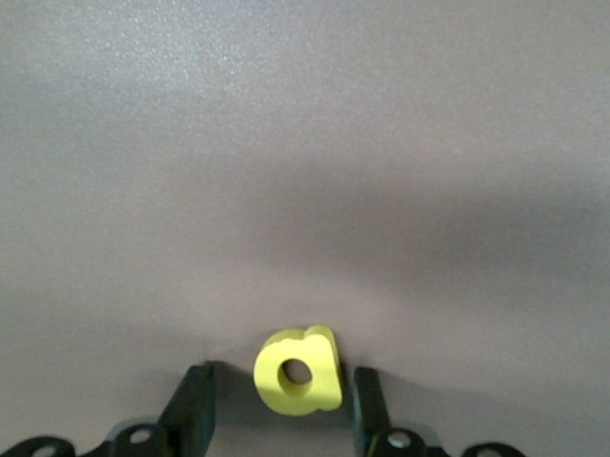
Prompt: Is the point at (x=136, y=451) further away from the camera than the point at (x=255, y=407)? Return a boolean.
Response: false

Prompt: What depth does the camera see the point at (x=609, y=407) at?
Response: The point at (x=609, y=407) sits about 150 millimetres away.

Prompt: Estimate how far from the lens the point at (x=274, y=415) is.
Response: Around 163 millimetres.

